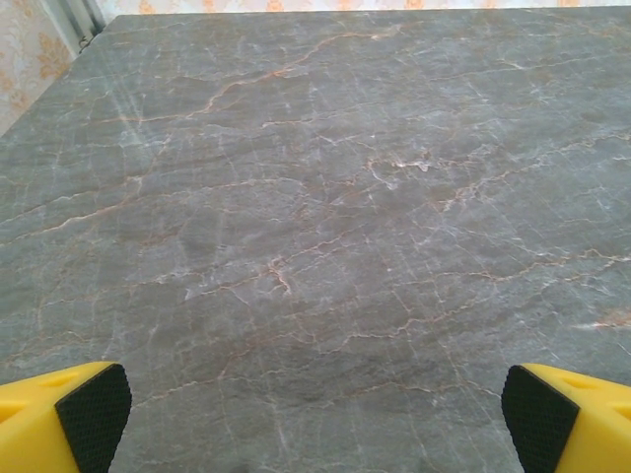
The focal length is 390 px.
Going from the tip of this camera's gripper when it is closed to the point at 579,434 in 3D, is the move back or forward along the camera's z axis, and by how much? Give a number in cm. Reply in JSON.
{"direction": "back", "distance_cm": 2.5}

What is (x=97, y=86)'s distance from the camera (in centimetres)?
31.9

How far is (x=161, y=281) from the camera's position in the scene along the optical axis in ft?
0.64

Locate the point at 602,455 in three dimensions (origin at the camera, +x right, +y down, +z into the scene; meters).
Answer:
(0.048, 0.036, 0.064)

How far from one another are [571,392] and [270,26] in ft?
1.25

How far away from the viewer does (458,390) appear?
0.500 feet

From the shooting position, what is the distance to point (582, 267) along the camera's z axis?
18.2 cm

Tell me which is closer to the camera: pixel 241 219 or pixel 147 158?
pixel 241 219

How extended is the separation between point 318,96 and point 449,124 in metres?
0.10

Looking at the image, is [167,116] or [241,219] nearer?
[241,219]

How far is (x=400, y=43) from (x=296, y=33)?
9.6 cm

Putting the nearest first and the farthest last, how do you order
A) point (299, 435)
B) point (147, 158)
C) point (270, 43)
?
point (299, 435)
point (147, 158)
point (270, 43)

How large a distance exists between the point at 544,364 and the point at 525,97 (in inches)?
7.62

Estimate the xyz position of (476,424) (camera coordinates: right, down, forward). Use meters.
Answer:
(0.062, 0.070, 0.145)

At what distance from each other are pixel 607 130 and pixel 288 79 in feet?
0.72

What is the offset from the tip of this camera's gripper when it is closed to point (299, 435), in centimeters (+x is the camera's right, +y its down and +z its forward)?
(-0.6, 4.1, 5.3)

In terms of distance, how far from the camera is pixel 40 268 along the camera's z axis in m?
0.20

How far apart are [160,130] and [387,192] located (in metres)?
0.17

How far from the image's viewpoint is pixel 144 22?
39.2cm

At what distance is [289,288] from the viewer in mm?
187

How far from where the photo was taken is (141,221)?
221 mm

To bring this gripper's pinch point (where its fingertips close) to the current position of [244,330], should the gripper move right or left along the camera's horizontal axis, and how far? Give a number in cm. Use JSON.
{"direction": "left", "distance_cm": 3.1}

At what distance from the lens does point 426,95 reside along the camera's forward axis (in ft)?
0.91

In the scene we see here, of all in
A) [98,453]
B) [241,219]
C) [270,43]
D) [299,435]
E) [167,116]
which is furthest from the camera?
[270,43]

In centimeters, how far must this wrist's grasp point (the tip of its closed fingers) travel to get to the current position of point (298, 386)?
7.0

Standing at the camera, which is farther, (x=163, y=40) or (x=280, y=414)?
(x=163, y=40)

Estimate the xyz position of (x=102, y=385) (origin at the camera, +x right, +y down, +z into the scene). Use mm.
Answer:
(-45, 32, 83)
